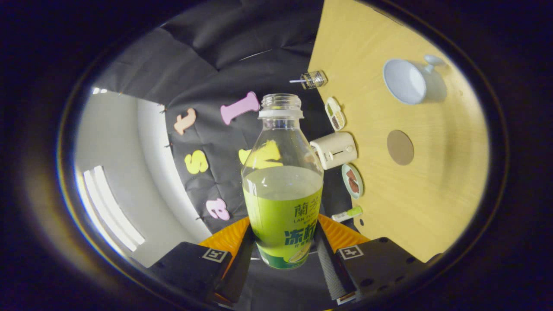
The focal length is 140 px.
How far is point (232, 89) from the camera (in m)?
0.792
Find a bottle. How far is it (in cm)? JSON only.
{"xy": [283, 169], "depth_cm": 8.9}
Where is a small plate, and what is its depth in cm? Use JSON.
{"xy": [350, 173], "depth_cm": 66.5}
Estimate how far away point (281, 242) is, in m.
0.097
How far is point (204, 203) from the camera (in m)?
1.042
